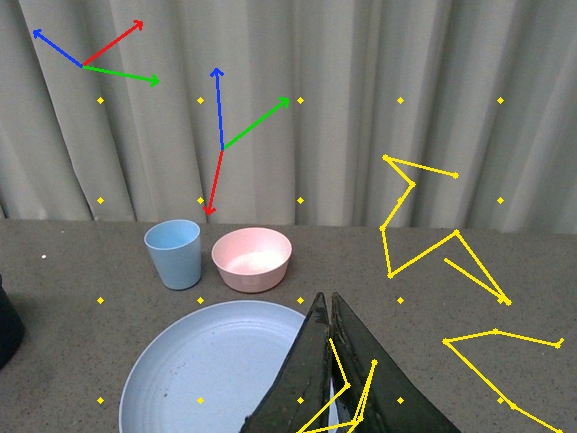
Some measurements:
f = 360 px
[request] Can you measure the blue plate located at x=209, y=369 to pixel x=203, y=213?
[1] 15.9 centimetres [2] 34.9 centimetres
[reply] [2] 34.9 centimetres
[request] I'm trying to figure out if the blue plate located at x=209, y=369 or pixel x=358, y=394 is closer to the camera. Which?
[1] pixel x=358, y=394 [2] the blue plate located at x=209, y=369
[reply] [1] pixel x=358, y=394
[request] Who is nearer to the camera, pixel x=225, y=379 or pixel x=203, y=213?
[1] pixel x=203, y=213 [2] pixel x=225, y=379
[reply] [2] pixel x=225, y=379
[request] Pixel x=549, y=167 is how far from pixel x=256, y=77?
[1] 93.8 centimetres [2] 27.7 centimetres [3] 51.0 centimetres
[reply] [3] 51.0 centimetres
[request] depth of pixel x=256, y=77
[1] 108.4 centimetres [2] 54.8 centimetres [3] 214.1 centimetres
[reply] [2] 54.8 centimetres
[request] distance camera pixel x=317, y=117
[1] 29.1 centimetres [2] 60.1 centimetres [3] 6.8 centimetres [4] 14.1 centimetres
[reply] [2] 60.1 centimetres
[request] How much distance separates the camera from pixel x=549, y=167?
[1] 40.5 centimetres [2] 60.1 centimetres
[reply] [2] 60.1 centimetres
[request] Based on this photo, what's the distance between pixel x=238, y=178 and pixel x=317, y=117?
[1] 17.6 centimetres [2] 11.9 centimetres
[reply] [1] 17.6 centimetres
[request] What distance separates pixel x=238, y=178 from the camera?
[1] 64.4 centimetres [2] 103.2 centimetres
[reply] [1] 64.4 centimetres
